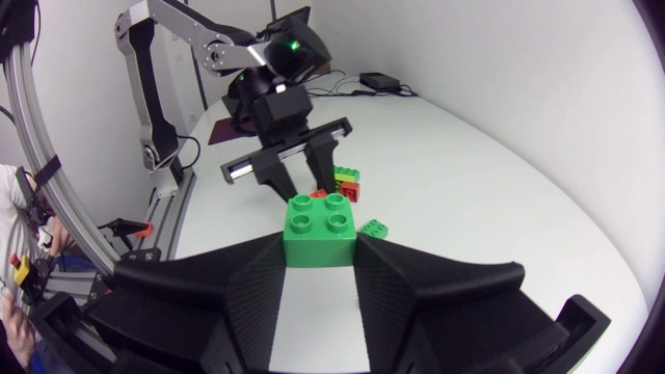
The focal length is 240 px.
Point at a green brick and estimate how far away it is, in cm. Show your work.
Pixel: (319, 229)
Edge pixels: (284, 231), (354, 229)
Size in the image = √((354 - 284)² + (231 - 229)²) = 70 px
Real size ≈ 3.1 cm
Depth = focal length · real size / size in the image = 240 · 3.1 / 70 = 10.6 cm
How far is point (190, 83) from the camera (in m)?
2.398
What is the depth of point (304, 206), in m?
0.112
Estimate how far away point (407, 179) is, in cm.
47.7
